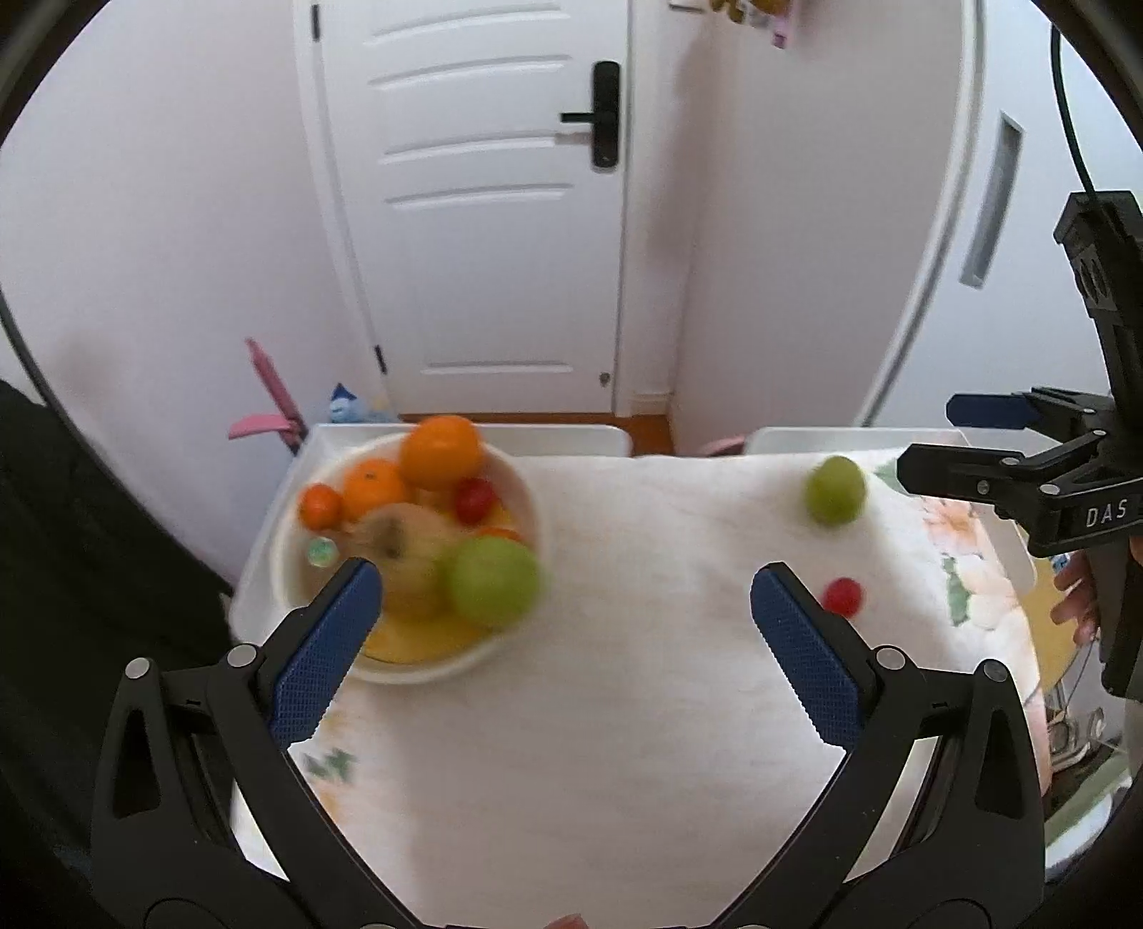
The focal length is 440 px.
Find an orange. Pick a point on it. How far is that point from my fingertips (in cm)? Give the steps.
Where the fingertips would meet: at (568, 551), depth: about 13.1 cm
Orange: at (442, 453), depth: about 28.3 cm
Ahead = object depth - fingertip depth = 28.3 - 13.1 = 15.2 cm
Right of the fingertips: about -8.3 cm
Down from the fingertips: about -2.4 cm
Distance = sqrt(ahead^2 + right^2 + down^2) = sqrt(15.2^2 + (-8.3)^2 + (-2.4)^2) = 17.5 cm
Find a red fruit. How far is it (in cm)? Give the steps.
Position in the image: (473, 498)
Opposite edges: (456, 515), (489, 482)
Apparent size = sqrt((489 - 456)^2 + (515 - 482)^2) = 47 px
Real size: about 3.3 cm
Distance from the camera = focal length * real size / apparent size = 440 * 3.3 / 47 = 30.9 cm
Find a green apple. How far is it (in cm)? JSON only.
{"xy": [493, 575], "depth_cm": 20.9}
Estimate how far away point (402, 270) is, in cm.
109.9
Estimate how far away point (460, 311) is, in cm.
120.3
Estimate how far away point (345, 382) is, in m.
1.187
